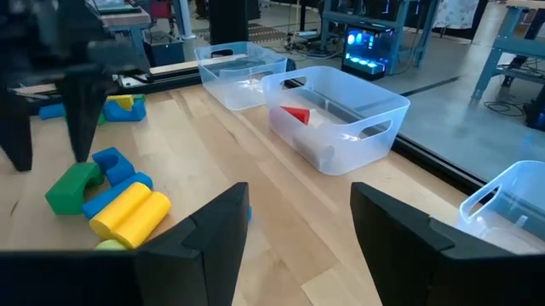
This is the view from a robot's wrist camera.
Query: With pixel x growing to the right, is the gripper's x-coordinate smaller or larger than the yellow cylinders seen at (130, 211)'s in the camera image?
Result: larger
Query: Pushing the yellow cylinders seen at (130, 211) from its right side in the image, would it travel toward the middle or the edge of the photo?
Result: the edge
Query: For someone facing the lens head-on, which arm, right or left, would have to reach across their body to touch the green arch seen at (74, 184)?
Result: left
